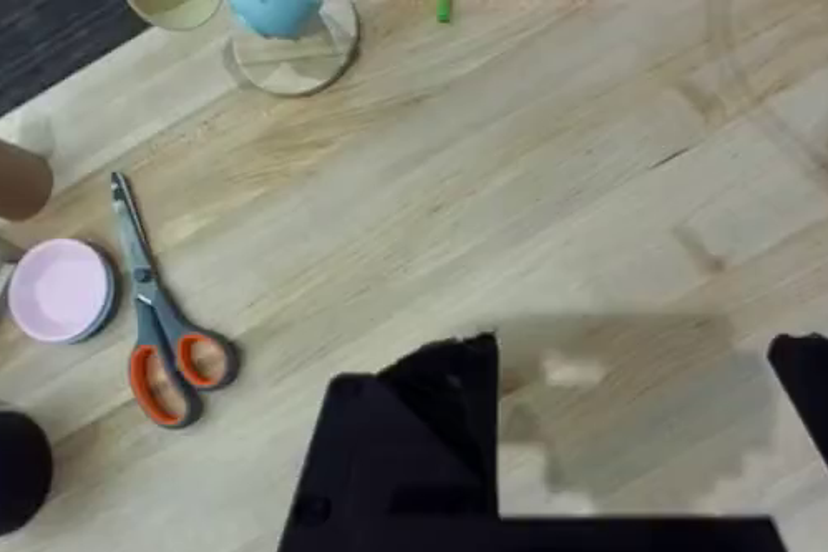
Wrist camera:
Operator: The small pink dish @ <63, 290> — how wide is it in reality?
Robot: Best guess: 86 millimetres.
Operator: depth from camera for the small pink dish @ <63, 290>
Robot: 467 millimetres or so.
